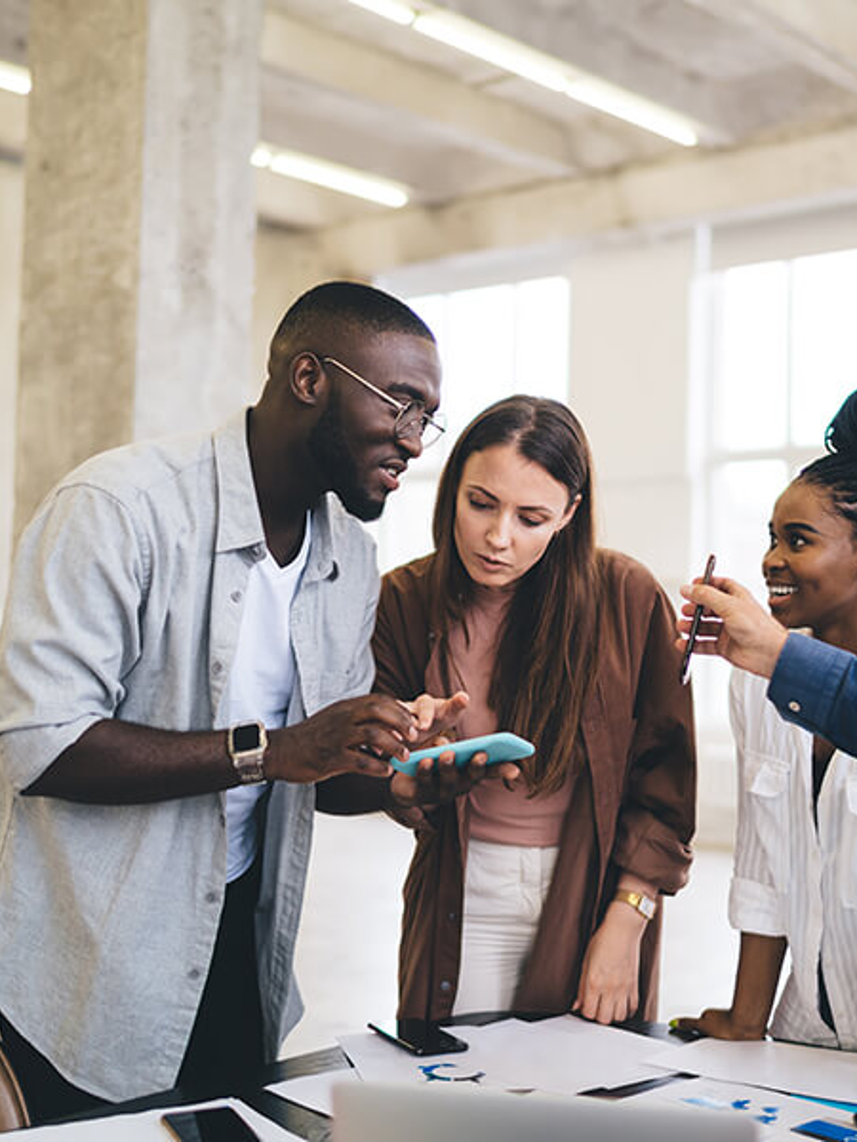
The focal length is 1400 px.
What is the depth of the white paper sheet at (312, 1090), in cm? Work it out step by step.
Edges: (265, 1091), (359, 1076)
Actual size ≈ 11.5 cm
Size in pixels = √((359 − 265)² + (1091 − 1076)²) = 95 px
Depth = focal length × actual size ÷ size in pixels = 1400 × 11.5 ÷ 95 = 169.5 cm
